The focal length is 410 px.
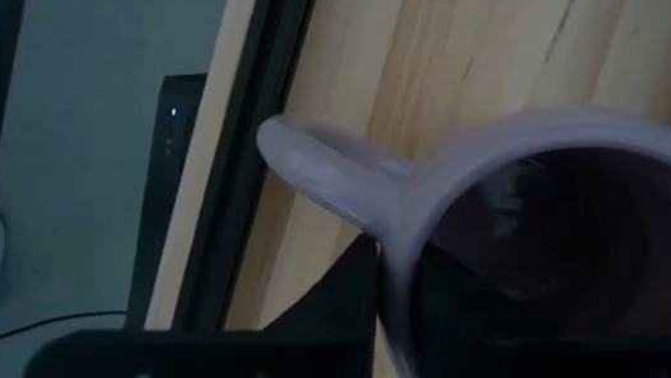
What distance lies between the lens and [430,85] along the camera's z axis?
17.6 centimetres

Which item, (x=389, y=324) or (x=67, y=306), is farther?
(x=67, y=306)

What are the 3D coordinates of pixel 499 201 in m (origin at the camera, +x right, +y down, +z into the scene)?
(0.061, 0.005, 0.149)

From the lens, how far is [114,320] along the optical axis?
1156mm

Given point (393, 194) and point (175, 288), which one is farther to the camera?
point (175, 288)

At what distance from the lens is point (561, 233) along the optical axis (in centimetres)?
14.9

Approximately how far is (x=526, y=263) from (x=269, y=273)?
0.375ft

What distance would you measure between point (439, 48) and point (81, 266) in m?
1.265

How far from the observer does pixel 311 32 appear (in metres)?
0.182

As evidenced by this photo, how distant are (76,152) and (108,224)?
20.9cm

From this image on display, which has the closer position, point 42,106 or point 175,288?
point 175,288

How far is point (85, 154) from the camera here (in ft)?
3.675

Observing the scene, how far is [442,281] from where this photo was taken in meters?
0.076

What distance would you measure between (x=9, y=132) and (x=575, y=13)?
1398 mm

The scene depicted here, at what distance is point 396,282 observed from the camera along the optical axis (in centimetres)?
9.0

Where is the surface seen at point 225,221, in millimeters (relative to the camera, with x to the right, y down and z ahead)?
(-48, 14, 182)

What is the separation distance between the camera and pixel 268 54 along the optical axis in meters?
0.170

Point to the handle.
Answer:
(319, 175)
